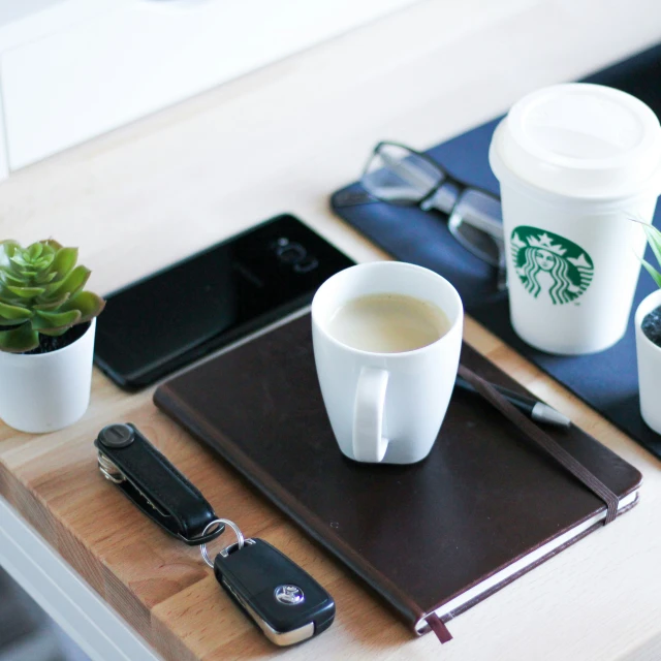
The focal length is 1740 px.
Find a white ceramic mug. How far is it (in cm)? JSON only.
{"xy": [386, 381], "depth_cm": 81.6}
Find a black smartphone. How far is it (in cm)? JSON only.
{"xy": [212, 300], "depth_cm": 98.8}
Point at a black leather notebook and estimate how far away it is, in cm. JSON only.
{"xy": [398, 505], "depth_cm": 85.3}
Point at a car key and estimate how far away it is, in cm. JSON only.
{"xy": [273, 590], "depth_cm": 80.0}
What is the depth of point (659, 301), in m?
0.898
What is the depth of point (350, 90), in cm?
117.7
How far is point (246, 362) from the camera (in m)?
0.936
